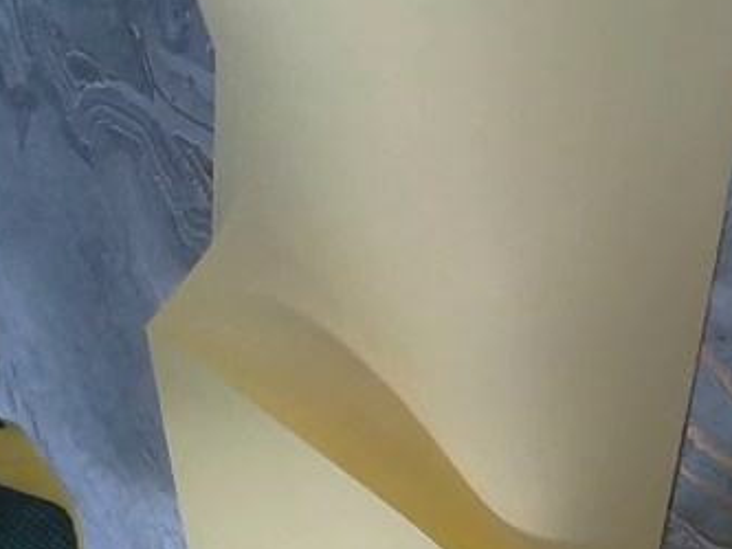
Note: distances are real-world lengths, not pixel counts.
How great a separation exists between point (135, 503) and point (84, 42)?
99 mm

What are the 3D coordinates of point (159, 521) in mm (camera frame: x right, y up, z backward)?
(-44, -54, -188)

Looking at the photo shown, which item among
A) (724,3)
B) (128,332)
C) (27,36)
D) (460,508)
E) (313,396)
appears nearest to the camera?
(724,3)

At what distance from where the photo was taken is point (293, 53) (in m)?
0.132

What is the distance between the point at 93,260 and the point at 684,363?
5.70 inches

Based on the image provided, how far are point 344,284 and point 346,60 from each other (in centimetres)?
3.1

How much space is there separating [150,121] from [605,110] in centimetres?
10.3

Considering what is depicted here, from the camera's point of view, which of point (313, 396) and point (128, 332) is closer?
point (313, 396)

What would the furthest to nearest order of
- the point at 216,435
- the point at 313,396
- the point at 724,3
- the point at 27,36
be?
the point at 27,36 > the point at 216,435 > the point at 313,396 > the point at 724,3

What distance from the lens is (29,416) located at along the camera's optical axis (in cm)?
24.2

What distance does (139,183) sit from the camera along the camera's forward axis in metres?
0.177

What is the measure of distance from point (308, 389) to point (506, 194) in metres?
0.051

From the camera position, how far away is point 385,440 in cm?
12.4

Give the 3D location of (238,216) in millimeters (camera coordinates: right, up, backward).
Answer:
(-21, 9, -149)

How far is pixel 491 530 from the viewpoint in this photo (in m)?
0.109

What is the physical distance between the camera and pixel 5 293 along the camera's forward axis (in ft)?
0.799

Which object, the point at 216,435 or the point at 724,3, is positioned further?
the point at 216,435

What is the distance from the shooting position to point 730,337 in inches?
3.24

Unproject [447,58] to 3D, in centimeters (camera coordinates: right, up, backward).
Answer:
(1.0, 2.7, -10.8)

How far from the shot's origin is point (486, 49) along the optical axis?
10.3cm

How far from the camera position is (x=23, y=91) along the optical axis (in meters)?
0.217

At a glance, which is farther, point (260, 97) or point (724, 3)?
point (260, 97)

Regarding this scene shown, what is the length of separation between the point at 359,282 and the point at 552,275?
0.035m
